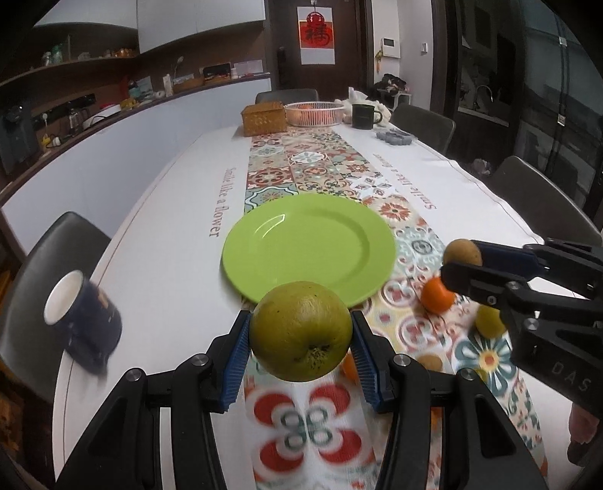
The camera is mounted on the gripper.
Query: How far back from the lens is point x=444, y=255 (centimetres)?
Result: About 12.1 centimetres.
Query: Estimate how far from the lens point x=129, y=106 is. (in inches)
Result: About 47.6 inches.
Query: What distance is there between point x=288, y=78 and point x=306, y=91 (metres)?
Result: About 0.986 metres.
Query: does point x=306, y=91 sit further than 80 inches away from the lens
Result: No.
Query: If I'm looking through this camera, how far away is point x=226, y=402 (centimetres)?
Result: About 6.1 centimetres.
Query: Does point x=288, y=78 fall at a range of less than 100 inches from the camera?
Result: Yes.
